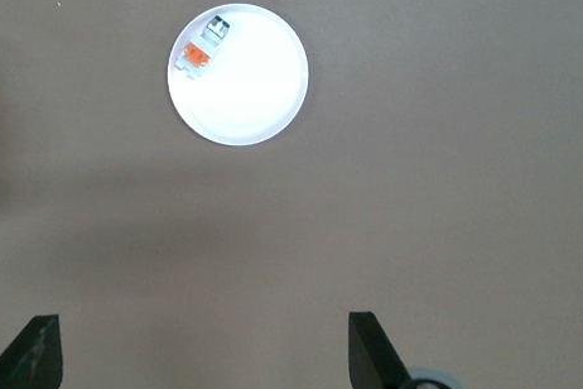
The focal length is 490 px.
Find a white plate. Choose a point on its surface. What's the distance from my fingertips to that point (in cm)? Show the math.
Where the fingertips would meet: at (205, 322), depth ≈ 16.4 cm
White plate: at (250, 91), depth ≈ 65.7 cm
Ahead = object depth − fingertip depth = 65.7 − 16.4 = 49.3 cm
Right of the fingertips ≈ 2.8 cm
Down from the fingertips ≈ -13.1 cm
Total distance = √(ahead² + right² + down²) = √(49.3² + 2.8² + (-13.1)²) = 51.1 cm
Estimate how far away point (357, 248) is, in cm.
68.3
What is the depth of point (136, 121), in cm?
66.9
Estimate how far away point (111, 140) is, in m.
0.673
